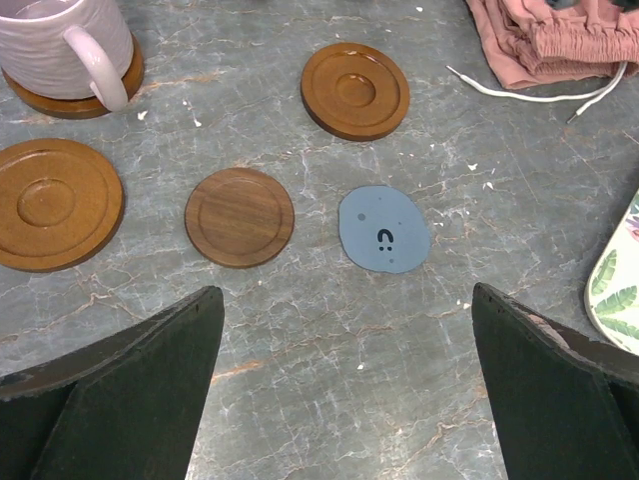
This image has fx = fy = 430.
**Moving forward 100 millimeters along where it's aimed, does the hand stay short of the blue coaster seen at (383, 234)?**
Yes

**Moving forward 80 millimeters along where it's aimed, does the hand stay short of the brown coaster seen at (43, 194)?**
Yes

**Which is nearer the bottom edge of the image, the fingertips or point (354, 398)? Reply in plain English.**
Point (354, 398) is closer to the bottom edge than the fingertips.

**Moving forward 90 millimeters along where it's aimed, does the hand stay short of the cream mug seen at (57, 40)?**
Yes

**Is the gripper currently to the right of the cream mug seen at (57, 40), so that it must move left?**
Yes

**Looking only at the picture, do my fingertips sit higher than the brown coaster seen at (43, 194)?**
No.

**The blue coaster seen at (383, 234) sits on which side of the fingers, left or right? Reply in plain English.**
Right for the blue coaster seen at (383, 234).

